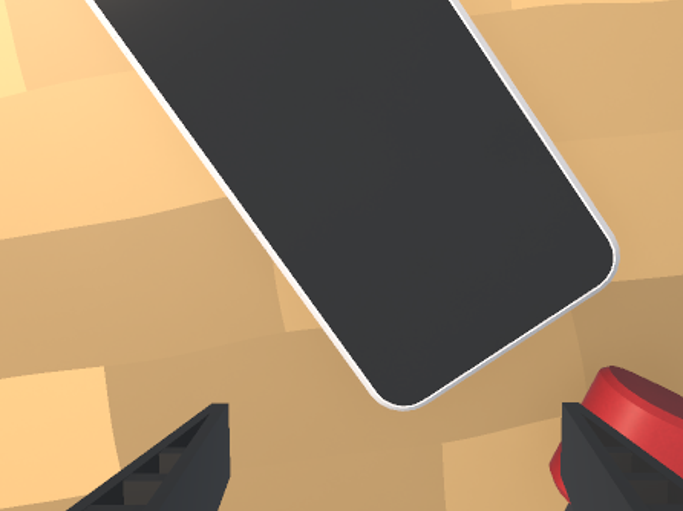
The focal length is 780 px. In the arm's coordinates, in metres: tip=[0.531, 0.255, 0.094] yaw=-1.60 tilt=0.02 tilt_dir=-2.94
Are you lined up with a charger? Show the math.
Charger: at (651, 429)
Where the gripper would land: (394, 363)
Offset right in the image ≈ 0.056 m
Offset up in the image ≈ -0.008 m
Image right, in the arm's axes = (cos(yaw), sin(yaw)) = (cos(-1.60), sin(-1.60)) = (-0.029, -1.000)
Image up, in the arm's axes = (-sin(yaw), cos(yaw)) = (1.000, -0.029)
Move = offset right · image right + offset up · image up = 0.056 · (-0.029, -1.000) + (-0.008) · (1.000, -0.029) = (-0.010, -0.056) m
Goal = tip + move = (0.531, 0.255) + (-0.010, -0.056) = (0.521, 0.199) m
Length of the move = √((-0.010)² + (-0.056)²) = 0.057 m
Lined up (within 0.02 m)? 0.057 ≥ 0.02, so no
